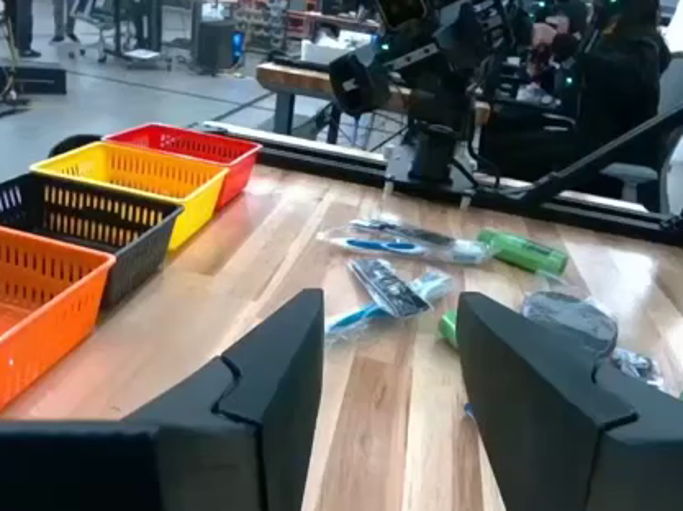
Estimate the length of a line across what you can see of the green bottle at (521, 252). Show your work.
Physical span ~ 9.9 cm
Edge pixels: (478, 236), (564, 268)
Span in the image = sqrt((564 - 478)**2 + (268 - 236)**2) = 92 px
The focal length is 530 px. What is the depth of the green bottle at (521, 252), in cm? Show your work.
Distance from the camera = focal length * physical span / span in the image = 530 * 9.9 / 92 = 57.0 cm
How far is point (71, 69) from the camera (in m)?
4.75
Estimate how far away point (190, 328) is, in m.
0.39
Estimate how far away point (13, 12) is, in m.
4.02
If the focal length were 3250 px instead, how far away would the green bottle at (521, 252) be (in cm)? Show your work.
Distance from the camera = focal length * physical span / span in the image = 3250 * 9.9 / 92 = 349.7 cm
